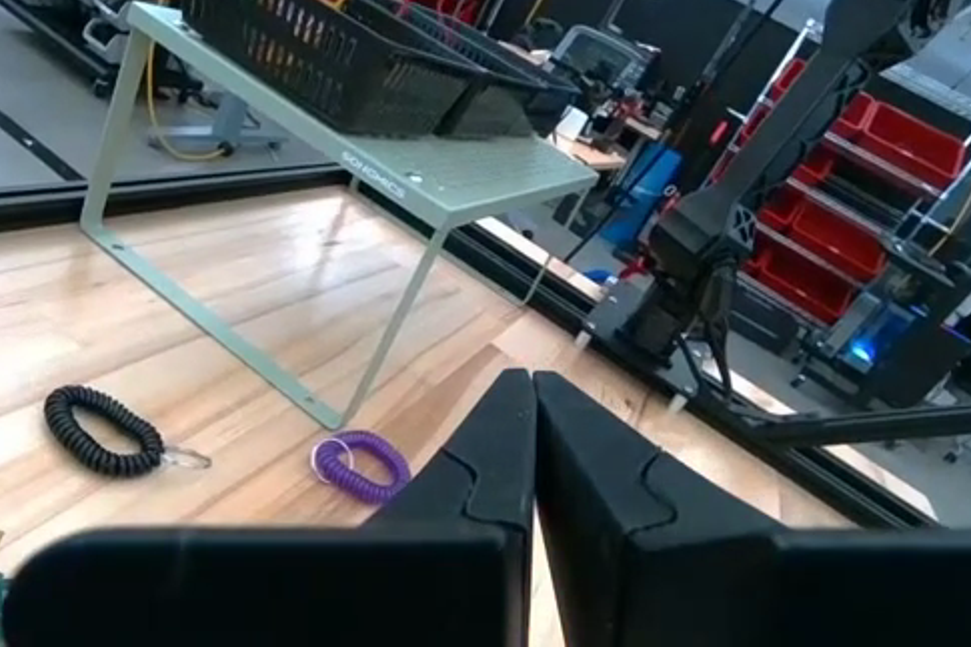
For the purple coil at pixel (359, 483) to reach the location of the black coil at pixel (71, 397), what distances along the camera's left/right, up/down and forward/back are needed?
left 12.9 cm, up 5.2 cm, back 3.9 cm
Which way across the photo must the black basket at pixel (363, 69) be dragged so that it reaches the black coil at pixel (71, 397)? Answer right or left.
left
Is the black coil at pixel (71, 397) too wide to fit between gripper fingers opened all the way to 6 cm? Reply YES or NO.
NO
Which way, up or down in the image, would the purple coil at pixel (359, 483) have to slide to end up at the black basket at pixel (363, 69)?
up
